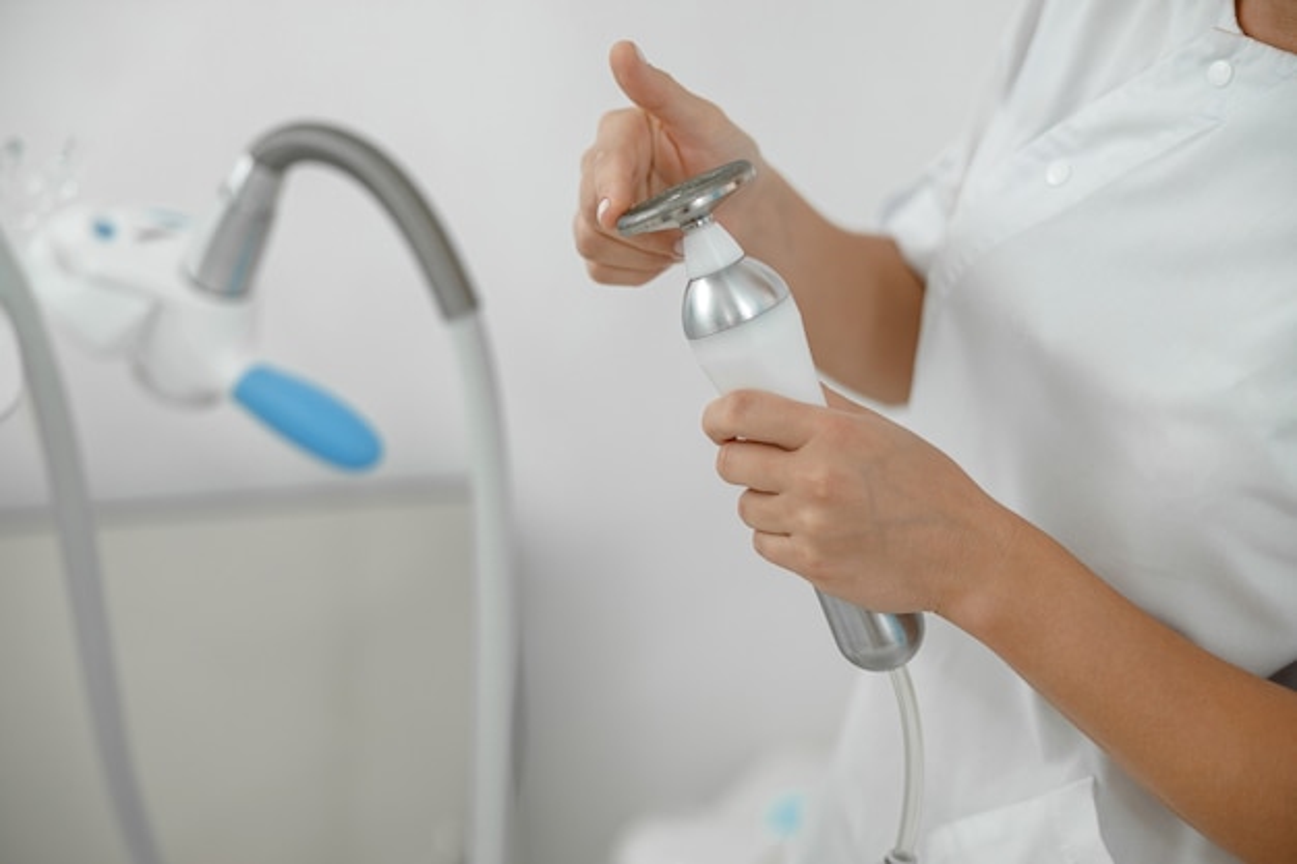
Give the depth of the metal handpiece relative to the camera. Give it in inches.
33.6 in
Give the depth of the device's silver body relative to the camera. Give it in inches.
33.1 in
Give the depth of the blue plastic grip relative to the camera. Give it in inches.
46.1 in
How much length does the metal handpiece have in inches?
8.3 in
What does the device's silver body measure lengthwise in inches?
8.2 in
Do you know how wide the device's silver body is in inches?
2.1 in
